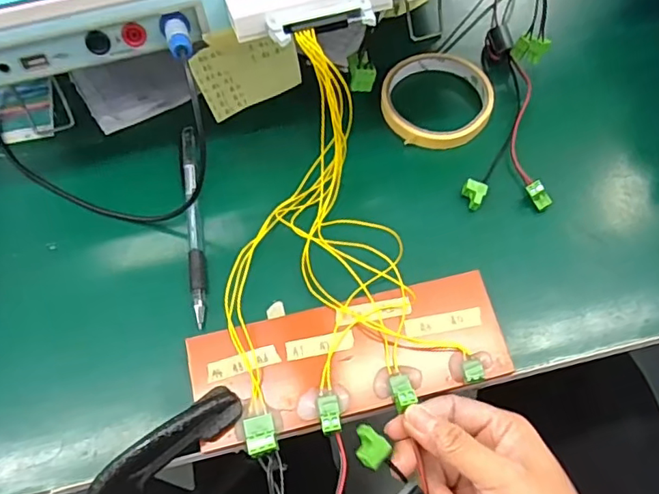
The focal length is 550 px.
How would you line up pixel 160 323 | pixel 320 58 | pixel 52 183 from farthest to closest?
pixel 52 183
pixel 160 323
pixel 320 58

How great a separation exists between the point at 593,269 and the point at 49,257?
383 millimetres

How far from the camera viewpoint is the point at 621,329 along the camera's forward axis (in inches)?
13.85

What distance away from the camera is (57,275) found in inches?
15.66

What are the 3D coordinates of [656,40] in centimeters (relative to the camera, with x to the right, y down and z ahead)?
(29.3, -18.3, 48.2)

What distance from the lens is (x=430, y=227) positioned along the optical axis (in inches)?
15.91

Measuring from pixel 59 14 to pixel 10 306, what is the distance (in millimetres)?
194

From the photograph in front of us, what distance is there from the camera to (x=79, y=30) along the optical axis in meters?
0.344

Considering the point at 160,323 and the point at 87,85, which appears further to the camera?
the point at 87,85

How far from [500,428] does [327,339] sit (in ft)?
0.391

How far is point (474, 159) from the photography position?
41.6cm

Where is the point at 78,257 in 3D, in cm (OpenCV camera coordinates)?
(-17.6, 0.9, 40.1)

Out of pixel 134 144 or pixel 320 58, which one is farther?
pixel 134 144

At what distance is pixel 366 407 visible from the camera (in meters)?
0.326

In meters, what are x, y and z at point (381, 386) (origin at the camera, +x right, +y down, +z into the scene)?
(0.033, 0.087, 0.331)

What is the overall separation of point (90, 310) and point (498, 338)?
0.275m

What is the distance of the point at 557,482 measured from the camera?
0.946 feet

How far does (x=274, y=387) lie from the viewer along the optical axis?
1.104 feet

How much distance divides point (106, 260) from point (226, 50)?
0.167 meters

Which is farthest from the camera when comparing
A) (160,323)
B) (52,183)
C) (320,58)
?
(52,183)

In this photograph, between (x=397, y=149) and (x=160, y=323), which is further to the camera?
(x=397, y=149)

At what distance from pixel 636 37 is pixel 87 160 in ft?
1.571

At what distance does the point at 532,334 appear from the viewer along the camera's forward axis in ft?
1.159
